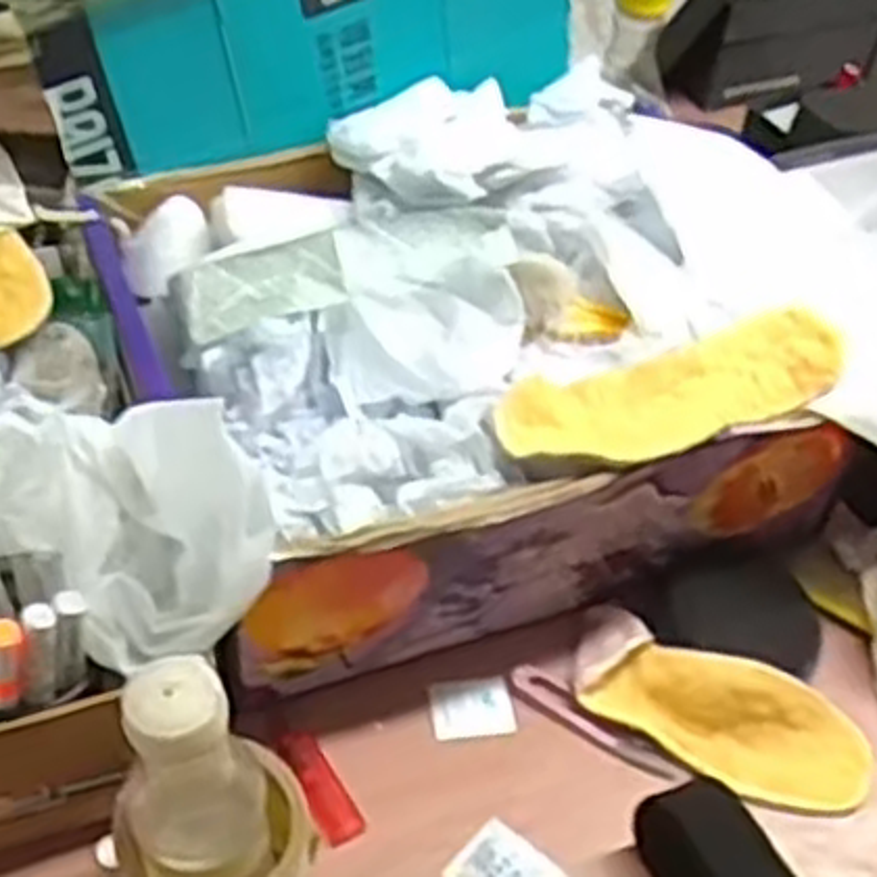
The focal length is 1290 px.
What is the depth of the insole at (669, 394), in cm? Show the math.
Edge pixels: (498, 443), (844, 345)
True size ≈ 19.2 cm
Size in the image = √((844 - 498)² + (443 - 345)²) = 360 px
Distance = focal length × true size / size in the image = 1290 × 19.2 / 360 = 68.8 cm
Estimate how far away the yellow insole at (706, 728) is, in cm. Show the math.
Edge pixels: (618, 659), (868, 793)
True size ≈ 15.6 cm
Size in the image = √((868 - 618)² + (793 - 659)²) = 284 px
Distance = focal length × true size / size in the image = 1290 × 15.6 / 284 = 70.9 cm
